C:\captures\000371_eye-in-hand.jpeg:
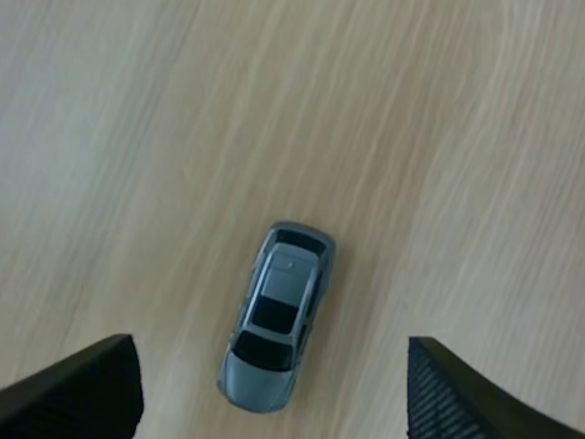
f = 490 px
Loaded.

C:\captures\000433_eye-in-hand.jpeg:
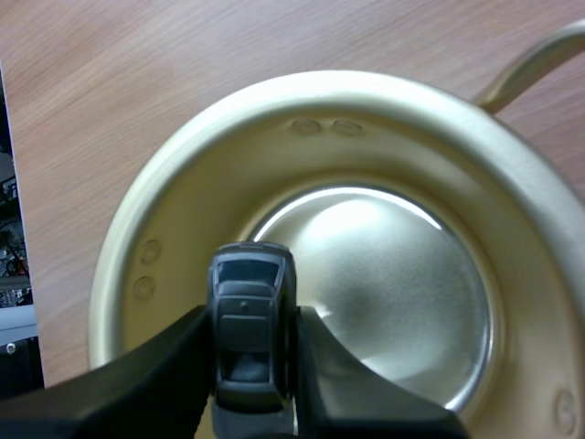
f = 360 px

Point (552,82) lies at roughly 0.141m from the camera.
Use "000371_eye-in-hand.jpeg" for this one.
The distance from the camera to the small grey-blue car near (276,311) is 0.164m.
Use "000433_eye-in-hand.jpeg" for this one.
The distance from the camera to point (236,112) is 0.118m.
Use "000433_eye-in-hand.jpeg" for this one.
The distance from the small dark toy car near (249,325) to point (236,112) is 0.068m.
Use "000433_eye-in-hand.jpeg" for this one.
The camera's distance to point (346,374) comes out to 0.068m.
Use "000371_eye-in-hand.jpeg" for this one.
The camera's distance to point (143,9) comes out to 0.187m.
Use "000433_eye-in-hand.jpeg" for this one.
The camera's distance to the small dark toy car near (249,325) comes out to 0.100m.
